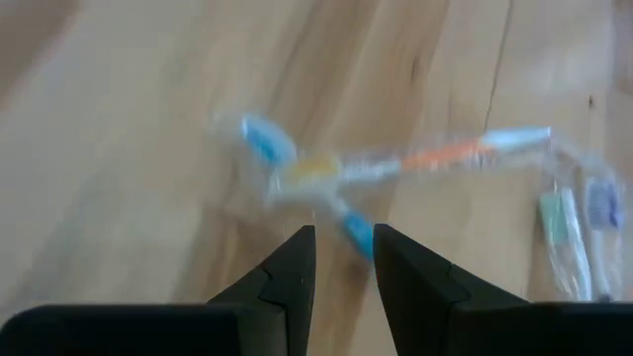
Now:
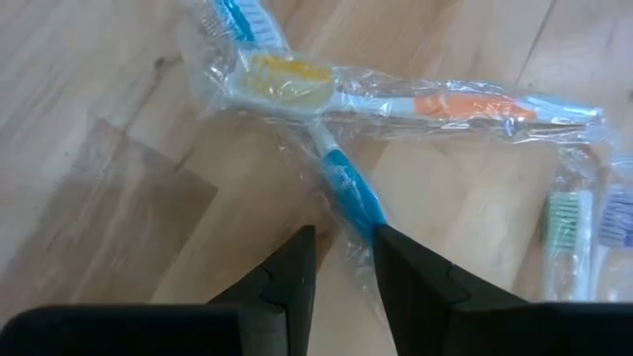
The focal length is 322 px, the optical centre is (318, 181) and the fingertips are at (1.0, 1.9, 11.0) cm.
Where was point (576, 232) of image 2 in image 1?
[565, 223]
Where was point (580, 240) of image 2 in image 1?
[570, 228]
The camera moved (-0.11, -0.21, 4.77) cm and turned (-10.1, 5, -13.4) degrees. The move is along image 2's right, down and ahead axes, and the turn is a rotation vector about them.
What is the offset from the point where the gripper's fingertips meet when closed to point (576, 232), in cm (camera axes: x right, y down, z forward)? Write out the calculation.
Match in image 1: (565, 223)
Lens distortion: small
Without the rotation = (565, 223) rotated by (10.1, -5, 13.4) degrees = (510, 214)
Disparity in x = 510 - 576 = -66 px
Pixels from centre = 510 - 318 = 192 px
Depth = (focal length · move right - pixels from centre · move ahead) / disparity = (322 · (-0.11) - 192 · 4.77) / (-66) = (-35.42 - 915.84) / (-66) = -951.26 / (-66) = 14.4 cm
Right of the camera ≈ 11.7 cm
Down from the camera ≈ 2.4 cm
Offset = (right, down, depth) - fingertips = (11.7, 2.4, 14.4) - (1.0, 1.9, 11.0) = (10.7, 0.5, 3.4) cm
Would closing now pinch that exact spot? no
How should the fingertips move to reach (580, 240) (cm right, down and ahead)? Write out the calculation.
Match in image 1: (570, 228)
Lens distortion: small
Without the rotation = (570, 228) rotated by (10.1, -5, 13.4) degrees = (513, 220)
Disparity in x = 513 - 580 = -67 px
Pixels from centre = 513 - 318 = 195 px
Depth = (focal length · move right - pixels from centre · move ahead) / disparity = (322 · (-0.11) - 195 · 4.77) / (-67) = (-35.42 - 930.15) / (-67) = -965.57 / (-67) = 14.4 cm
Right of the camera ≈ 11.9 cm
Down from the camera ≈ 2.7 cm
Offset = (right, down, depth) - fingertips = (11.9, 2.7, 14.4) - (1.0, 1.9, 11.0) = (10.9, 0.8, 3.4) cm
Would closing now pinch that exact spot? no
